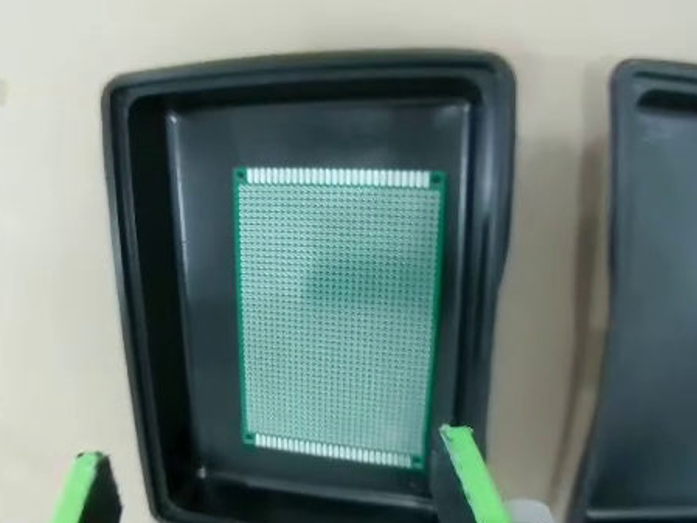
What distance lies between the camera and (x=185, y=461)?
23.0 cm

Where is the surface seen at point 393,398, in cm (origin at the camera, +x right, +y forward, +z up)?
(1.8, 21.5, -5.3)

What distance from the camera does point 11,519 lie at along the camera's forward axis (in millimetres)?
288

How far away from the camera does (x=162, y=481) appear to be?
21.7 cm

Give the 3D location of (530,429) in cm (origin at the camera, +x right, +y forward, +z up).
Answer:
(7.3, 20.9, -6.5)

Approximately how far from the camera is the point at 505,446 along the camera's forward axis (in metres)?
0.21

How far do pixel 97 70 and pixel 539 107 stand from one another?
17.7 centimetres

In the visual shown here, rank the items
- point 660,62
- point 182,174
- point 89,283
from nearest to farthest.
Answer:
1. point 660,62
2. point 182,174
3. point 89,283

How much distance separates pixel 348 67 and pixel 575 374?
5.42 inches

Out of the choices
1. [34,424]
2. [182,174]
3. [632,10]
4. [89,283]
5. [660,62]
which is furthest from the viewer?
[34,424]

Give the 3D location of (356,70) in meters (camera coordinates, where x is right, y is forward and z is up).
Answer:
(0.003, 0.167, 0.059)

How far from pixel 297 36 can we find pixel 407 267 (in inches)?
3.71

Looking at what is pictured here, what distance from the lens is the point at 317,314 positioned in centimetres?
21.5

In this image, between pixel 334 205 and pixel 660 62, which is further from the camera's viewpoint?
pixel 334 205

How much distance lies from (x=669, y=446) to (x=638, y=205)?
98 mm

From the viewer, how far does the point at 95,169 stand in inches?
8.78

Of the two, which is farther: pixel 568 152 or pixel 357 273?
pixel 357 273

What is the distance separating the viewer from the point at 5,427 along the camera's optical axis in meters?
0.27

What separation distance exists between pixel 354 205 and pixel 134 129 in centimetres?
8.4

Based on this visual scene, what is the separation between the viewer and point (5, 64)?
0.729 ft

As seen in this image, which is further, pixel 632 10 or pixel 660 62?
pixel 632 10

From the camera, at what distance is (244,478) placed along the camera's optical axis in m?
0.24

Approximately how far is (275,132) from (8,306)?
0.17m
